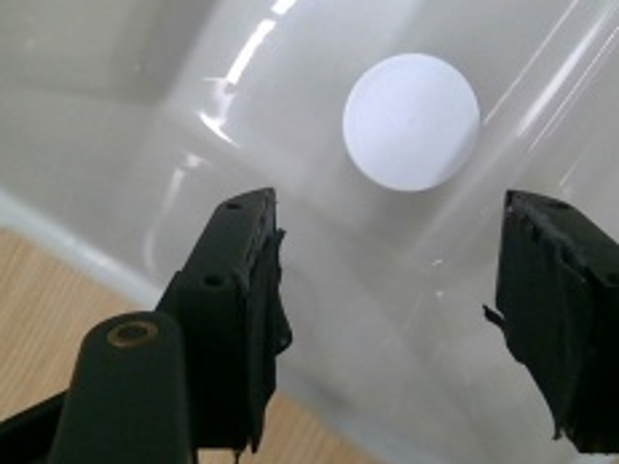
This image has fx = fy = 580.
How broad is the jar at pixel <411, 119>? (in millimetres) 42 mm
